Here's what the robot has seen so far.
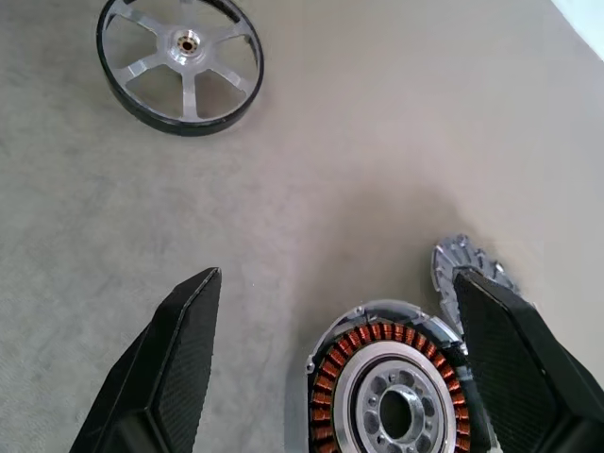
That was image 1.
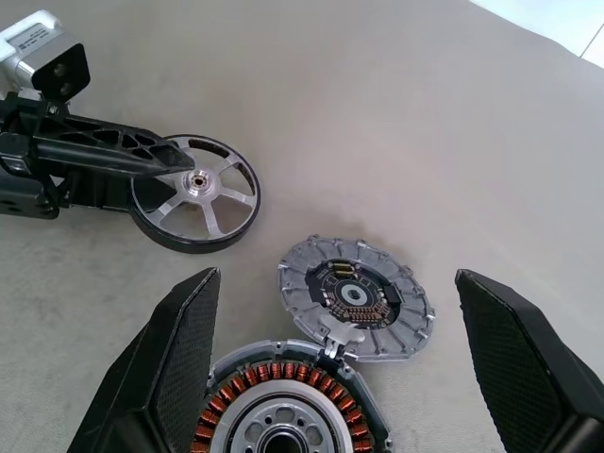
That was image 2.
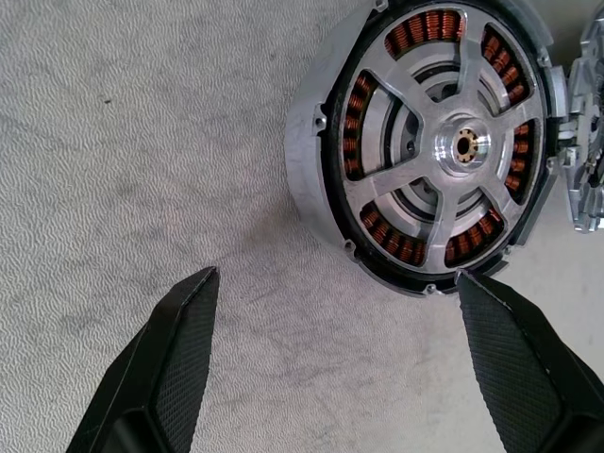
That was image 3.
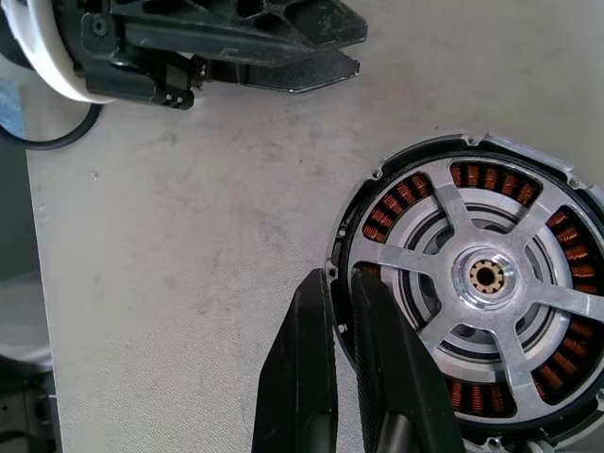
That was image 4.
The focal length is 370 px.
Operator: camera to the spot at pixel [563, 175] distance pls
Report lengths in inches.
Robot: 4.1 inches
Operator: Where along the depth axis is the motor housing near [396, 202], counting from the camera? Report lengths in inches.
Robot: 4.3 inches
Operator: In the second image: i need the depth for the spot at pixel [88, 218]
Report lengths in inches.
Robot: 9.2 inches
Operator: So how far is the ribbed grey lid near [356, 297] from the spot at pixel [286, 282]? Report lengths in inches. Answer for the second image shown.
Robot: 1.6 inches
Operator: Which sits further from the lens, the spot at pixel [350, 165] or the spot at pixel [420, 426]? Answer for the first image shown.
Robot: The spot at pixel [350, 165]
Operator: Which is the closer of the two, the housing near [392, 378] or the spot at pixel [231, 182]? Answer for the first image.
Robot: The housing near [392, 378]
